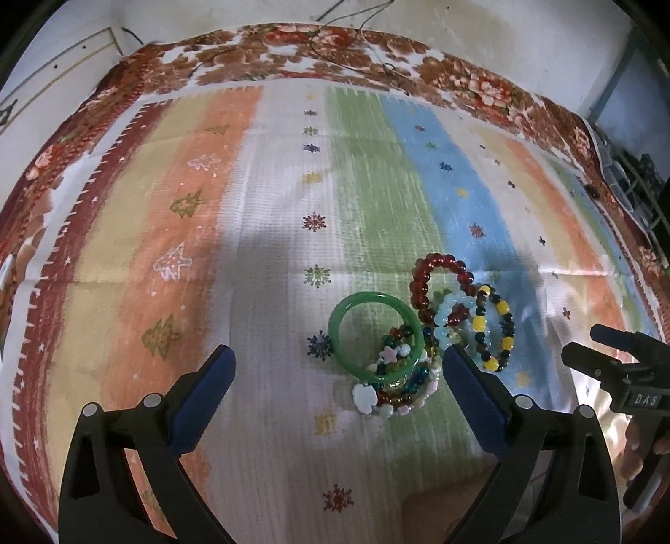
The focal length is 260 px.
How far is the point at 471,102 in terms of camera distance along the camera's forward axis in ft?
1.843

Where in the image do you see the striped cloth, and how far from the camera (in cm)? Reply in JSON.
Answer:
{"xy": [259, 209], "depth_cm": 24.0}

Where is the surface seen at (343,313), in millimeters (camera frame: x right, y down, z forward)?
(6, 33, 203)

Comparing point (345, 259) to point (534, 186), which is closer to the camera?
point (345, 259)

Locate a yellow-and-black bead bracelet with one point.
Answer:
(499, 336)

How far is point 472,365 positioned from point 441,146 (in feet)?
1.268

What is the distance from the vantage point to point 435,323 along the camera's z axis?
0.673 ft

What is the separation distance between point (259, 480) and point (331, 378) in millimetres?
94

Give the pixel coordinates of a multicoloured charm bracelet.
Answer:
(392, 395)

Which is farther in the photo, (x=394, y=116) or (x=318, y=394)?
(x=394, y=116)

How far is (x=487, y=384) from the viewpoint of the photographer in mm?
73

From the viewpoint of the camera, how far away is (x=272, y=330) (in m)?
0.186

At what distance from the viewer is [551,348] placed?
21.1cm

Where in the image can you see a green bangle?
(340, 323)

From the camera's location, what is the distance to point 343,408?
166mm

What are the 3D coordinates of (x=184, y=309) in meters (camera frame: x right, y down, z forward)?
(-0.120, 0.029, 0.181)

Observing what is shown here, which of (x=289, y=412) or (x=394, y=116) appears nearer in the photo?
(x=289, y=412)

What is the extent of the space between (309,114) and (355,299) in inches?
12.07

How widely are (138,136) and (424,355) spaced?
0.503 metres

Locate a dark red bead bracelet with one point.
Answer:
(423, 277)

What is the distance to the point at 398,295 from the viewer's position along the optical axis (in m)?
0.219

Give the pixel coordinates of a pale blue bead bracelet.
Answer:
(445,312)

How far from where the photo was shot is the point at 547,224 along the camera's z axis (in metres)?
0.325
